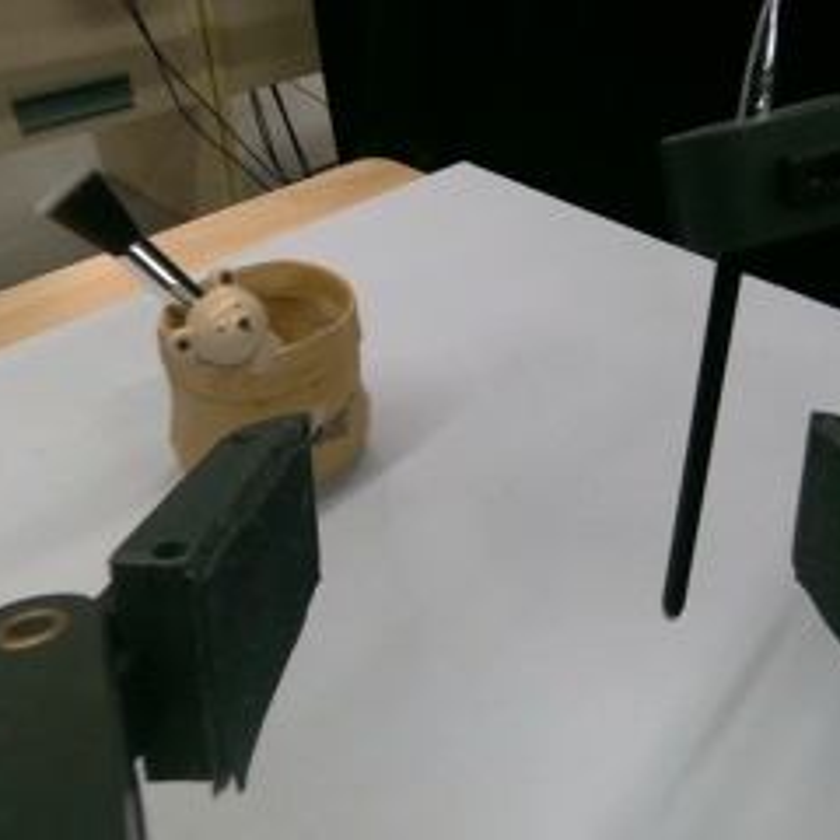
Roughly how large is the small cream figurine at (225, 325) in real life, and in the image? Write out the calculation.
Physical size ≈ 3.1 cm
Edges: (195, 304), (270, 356)
Apparent size = √((270 - 195)² + (356 - 304)²) = 91 px
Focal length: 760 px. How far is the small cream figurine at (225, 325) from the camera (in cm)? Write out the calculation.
Depth = focal length · physical size / apparent size = 760 · 3.1 / 91 = 25.9 cm
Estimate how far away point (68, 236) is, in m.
1.76
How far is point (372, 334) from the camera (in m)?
0.43
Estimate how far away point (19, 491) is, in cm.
32.5
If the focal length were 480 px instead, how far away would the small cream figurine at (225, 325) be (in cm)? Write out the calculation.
Depth = focal length · physical size / apparent size = 480 · 3.1 / 91 = 16.4 cm
